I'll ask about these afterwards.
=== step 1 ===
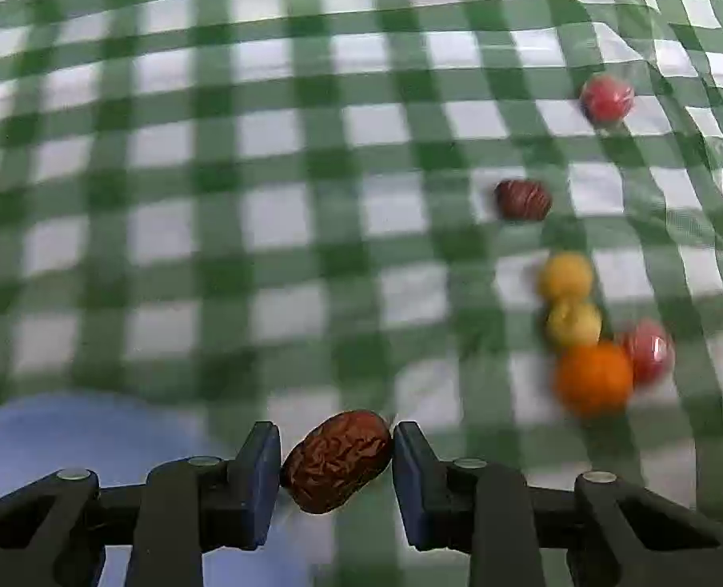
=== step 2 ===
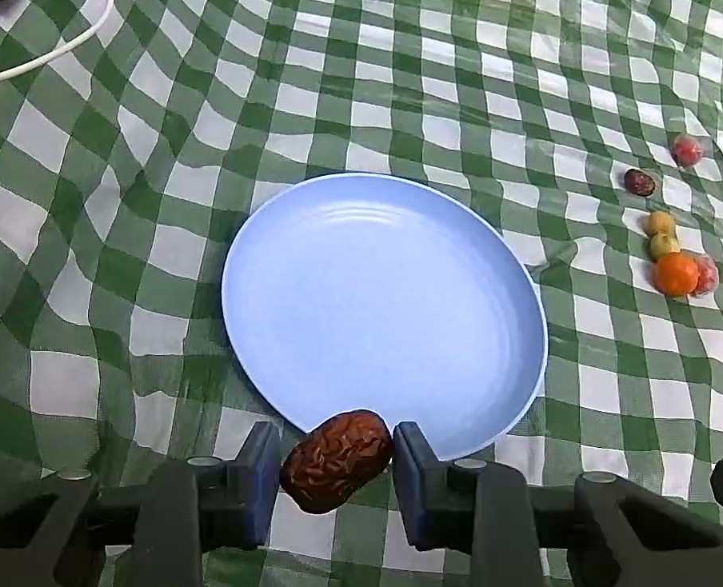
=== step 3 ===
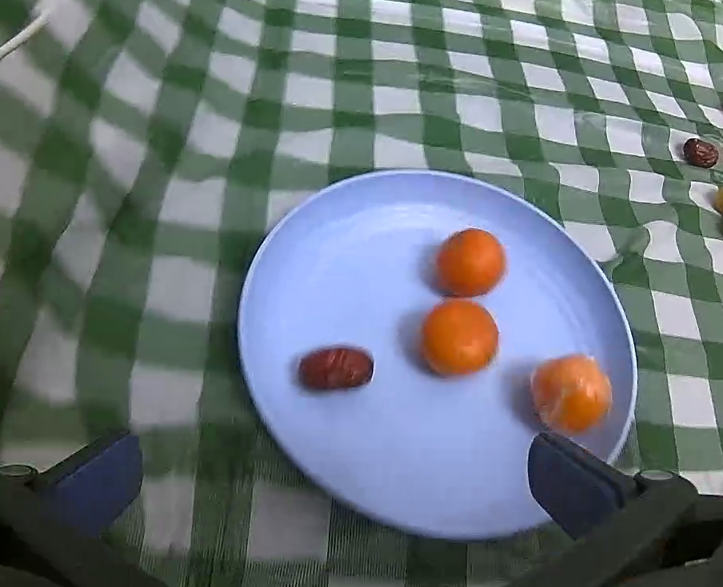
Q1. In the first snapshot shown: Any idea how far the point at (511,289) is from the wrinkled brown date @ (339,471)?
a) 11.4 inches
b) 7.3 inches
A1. b

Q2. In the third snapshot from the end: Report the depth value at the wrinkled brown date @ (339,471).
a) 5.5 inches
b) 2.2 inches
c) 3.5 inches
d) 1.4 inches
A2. a

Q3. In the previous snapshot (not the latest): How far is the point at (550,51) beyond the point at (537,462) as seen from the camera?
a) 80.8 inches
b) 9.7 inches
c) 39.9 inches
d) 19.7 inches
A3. b

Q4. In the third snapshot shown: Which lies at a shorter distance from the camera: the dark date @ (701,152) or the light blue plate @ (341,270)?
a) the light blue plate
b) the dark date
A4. a

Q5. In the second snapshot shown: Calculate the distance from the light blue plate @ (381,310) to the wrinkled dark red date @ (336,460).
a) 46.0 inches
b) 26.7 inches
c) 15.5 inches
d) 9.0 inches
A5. d

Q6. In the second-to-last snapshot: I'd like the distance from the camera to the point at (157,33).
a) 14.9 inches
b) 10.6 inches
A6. a

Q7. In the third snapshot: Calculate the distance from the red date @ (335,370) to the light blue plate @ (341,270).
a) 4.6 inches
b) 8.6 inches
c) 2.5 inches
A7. c

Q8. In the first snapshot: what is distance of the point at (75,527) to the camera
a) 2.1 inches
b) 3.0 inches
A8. b

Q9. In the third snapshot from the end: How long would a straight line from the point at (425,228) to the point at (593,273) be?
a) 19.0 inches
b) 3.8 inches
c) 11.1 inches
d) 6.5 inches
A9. b

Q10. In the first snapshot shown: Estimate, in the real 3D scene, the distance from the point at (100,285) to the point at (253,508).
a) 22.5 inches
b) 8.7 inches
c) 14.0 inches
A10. b

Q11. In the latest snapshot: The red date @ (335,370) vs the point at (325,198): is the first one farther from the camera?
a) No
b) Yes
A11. a

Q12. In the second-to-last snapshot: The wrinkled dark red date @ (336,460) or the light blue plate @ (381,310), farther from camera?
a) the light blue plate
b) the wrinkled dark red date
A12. a

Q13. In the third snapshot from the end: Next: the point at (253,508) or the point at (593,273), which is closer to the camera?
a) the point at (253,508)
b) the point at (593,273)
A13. a

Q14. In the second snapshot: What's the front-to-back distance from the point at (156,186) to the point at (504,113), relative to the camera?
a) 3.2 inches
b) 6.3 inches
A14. b

